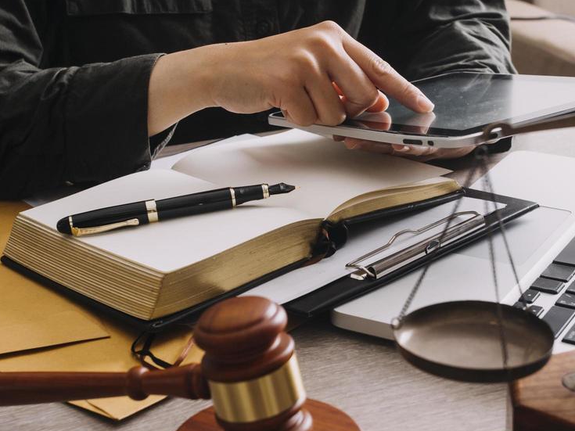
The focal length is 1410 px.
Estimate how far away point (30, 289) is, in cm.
77.5
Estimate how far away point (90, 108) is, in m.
0.935
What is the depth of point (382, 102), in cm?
89.0
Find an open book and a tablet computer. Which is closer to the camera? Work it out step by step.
Open book: pixel (221, 235), depth ≈ 76.4 cm
Tablet computer: pixel (476, 107), depth ≈ 90.0 cm
Comparison: 76.4 < 90.0
Closer: open book
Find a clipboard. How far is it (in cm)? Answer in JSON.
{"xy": [409, 254], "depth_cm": 77.5}
